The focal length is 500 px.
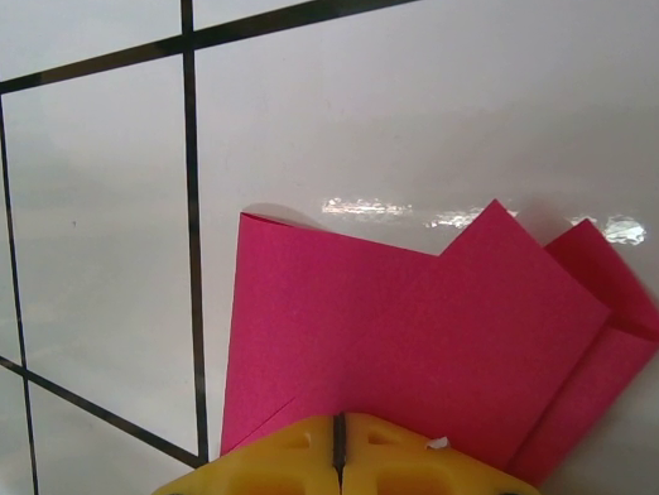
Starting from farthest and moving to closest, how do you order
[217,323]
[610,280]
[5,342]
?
[5,342] > [217,323] > [610,280]

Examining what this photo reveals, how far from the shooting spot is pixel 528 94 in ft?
0.23

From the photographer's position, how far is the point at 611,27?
62 millimetres

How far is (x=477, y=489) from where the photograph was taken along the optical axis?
6.3cm

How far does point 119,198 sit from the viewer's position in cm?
13.1

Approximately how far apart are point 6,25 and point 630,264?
184mm

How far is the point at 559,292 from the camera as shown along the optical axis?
65mm

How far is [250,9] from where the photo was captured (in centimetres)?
9.7

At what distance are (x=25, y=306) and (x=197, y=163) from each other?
0.11 m

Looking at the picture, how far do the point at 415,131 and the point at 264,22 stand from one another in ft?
0.13

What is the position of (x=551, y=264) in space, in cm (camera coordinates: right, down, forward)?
(2.9, 0.2, 6.5)

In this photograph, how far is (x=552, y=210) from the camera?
0.07 metres

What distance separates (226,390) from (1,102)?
0.13 meters

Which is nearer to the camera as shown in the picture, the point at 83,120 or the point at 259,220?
the point at 259,220

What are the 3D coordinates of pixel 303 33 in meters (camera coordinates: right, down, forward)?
(-0.005, -0.038, 0.090)

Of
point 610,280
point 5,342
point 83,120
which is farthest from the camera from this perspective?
point 5,342

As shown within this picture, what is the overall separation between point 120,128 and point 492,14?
0.10 m

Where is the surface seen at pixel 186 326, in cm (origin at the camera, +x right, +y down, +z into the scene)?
(-3.5, 1.9, 12.0)

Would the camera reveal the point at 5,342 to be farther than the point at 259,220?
Yes

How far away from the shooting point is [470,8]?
0.238 feet

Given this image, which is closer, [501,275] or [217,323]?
[501,275]

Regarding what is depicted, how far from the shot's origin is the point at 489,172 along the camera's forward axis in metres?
0.07

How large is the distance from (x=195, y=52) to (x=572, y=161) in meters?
0.08
